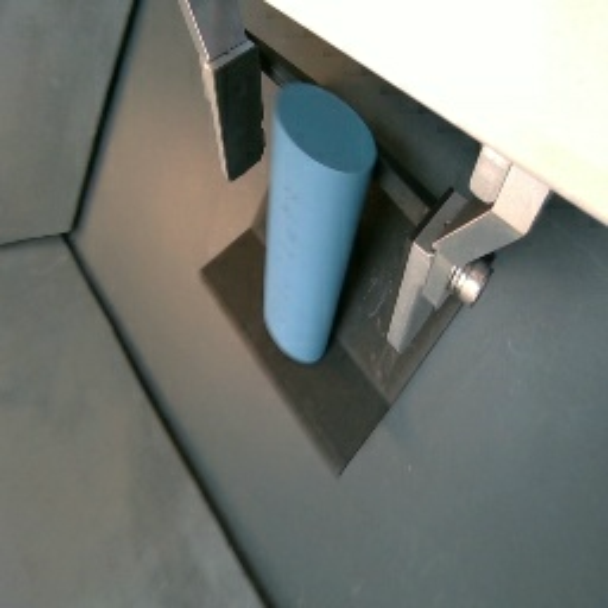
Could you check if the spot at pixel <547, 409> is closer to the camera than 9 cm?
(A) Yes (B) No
B

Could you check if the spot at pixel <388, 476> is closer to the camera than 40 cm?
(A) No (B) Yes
B

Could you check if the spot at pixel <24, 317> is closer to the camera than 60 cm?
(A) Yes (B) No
A

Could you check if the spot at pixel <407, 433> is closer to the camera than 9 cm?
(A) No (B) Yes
A

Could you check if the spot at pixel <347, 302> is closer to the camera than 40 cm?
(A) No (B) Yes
B

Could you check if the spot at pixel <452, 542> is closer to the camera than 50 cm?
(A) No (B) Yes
B

